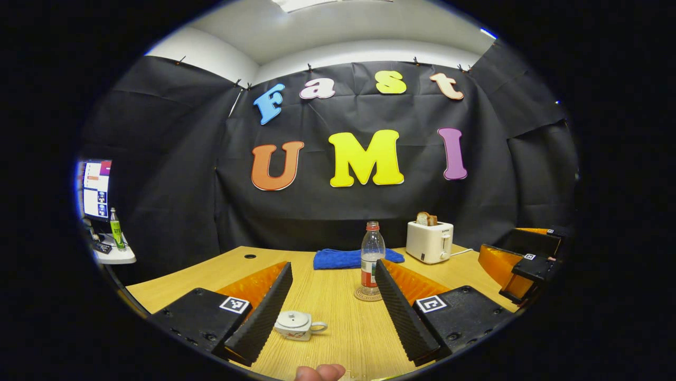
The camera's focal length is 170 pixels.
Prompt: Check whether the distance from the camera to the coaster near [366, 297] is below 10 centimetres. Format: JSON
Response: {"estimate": false}

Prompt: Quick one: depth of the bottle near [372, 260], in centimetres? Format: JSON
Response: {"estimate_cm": 34.1}

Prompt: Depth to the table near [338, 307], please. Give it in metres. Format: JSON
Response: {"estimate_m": 0.298}

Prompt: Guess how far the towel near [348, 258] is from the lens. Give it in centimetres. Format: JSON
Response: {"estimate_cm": 58.9}

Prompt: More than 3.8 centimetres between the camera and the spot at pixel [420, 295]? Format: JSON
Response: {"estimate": true}

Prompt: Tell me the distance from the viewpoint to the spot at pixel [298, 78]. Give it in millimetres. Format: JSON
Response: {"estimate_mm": 896}

